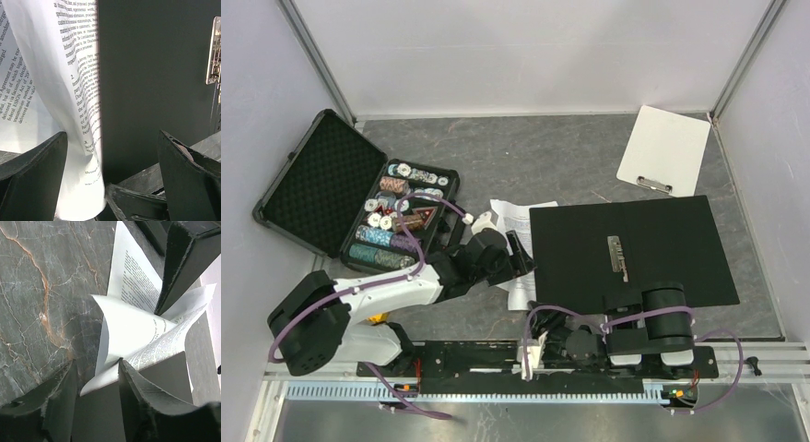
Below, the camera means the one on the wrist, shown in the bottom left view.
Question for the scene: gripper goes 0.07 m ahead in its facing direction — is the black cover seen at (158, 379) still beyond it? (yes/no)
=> No.
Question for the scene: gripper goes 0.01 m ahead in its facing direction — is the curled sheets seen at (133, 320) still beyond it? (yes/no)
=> Yes.
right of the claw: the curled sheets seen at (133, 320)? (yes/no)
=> Yes.
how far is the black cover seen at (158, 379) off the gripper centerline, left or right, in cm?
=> Roughly 7.6 cm to the right.
